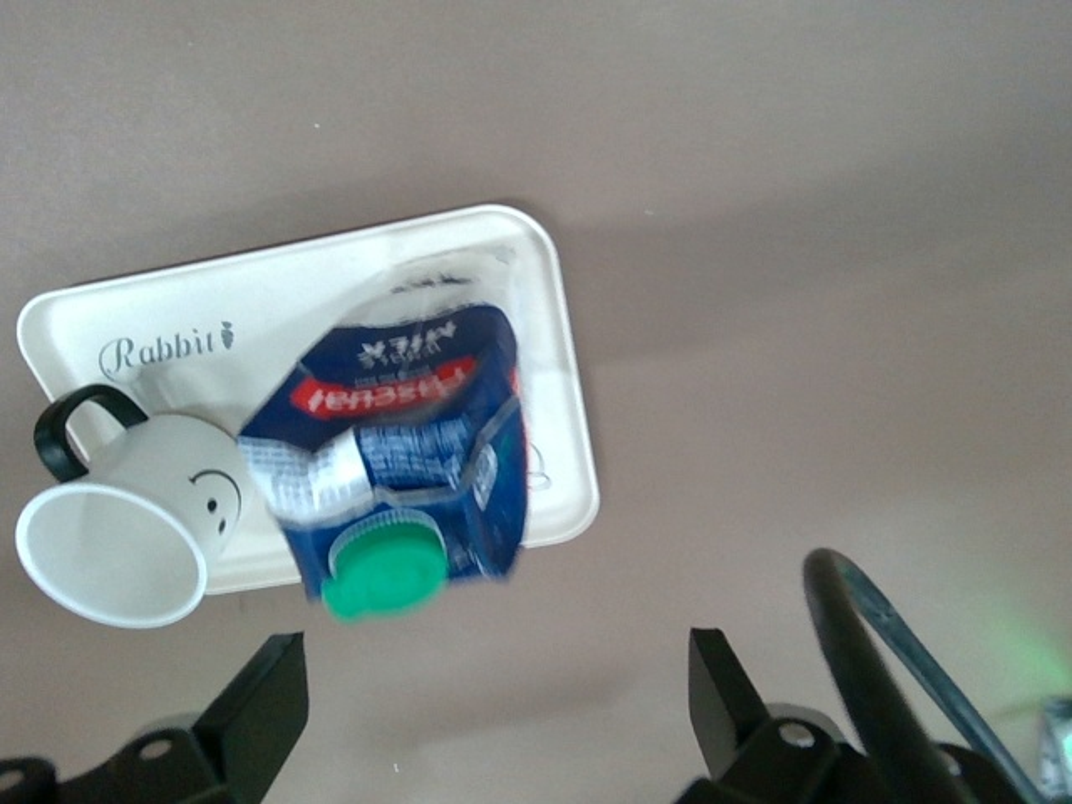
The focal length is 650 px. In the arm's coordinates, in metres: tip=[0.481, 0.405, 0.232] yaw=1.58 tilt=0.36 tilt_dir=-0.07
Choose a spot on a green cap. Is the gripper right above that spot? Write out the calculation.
Green cap: pixel (389, 560)
Going straight down, the gripper lands at: (507, 528)
Gap right in the picture ≈ -0.031 m
Gap up in the picture ≈ 0.008 m (measured parallel to the ground, though from here the point appears below the landing spot)
Picture right, in the arm's axes = (cos(yaw), sin(yaw)) = (cos(1.58), sin(1.58)) = (-0.009, 1.000)
Picture up, in the arm's axes = (-sin(yaw), cos(yaw)) = (-1.000, -0.009)
Move = gap right × picture right + gap up × picture up = -0.031 × (-0.009, 1.000) + 0.008 × (-1.000, -0.009) = (-0.008, -0.031) m
Target = tip + move = (0.481, 0.405) + (-0.008, -0.031) = (0.473, 0.374) m
Length of the move = √((-0.008)² + (-0.031)²) = 0.032 m
Lined up (within 0.02 m)? 0.032 ≥ 0.02, so no
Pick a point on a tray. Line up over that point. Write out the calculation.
Tray: pixel (198, 339)
Going straight down, the gripper lands at: (507, 528)
Gap right in the picture ≈ -0.186 m
Gap up in the picture ≈ -0.005 m (measured parallel to the ground, though from here the point appears above the landing spot)
Picture right, in the arm's axes = (cos(yaw), sin(yaw)) = (cos(1.58), sin(1.58)) = (-0.009, 1.000)
Picture up, in the arm's axes = (-sin(yaw), cos(yaw)) = (-1.000, -0.009)
Move = gap right × picture right + gap up × picture up = -0.186 × (-0.009, 1.000) + (-0.005) × (-1.000, -0.009) = (0.007, -0.186) m
Target = tip + move = (0.481, 0.405) + (0.007, -0.186) = (0.488, 0.219) m
Length of the move = √(0.007² + (-0.186)²) = 0.186 m
Lined up to begin with (within 0.02 m)? 0.186 ≥ 0.02, so no
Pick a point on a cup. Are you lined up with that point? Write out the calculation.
Cup: pixel (121, 543)
Going straight down, the gripper lands at: (507, 528)
Gap right in the picture ≈ -0.232 m
Gap up in the picture ≈ -0.109 m
Picture right, in the arm's axes = (cos(yaw), sin(yaw)) = (cos(1.58), sin(1.58)) = (-0.009, 1.000)
Picture up, in the arm's axes = (-sin(yaw), cos(yaw)) = (-1.000, -0.009)
Move = gap right × picture right + gap up × picture up = -0.232 × (-0.009, 1.000) + (-0.109) × (-1.000, -0.009) = (0.111, -0.231) m
Target = tip + move = (0.481, 0.405) + (0.111, -0.231) = (0.592, 0.174) m
Length of the move = √(0.111² + (-0.231)²) = 0.256 m
Lined up (within 0.02 m)? 0.256 ≥ 0.02, so no
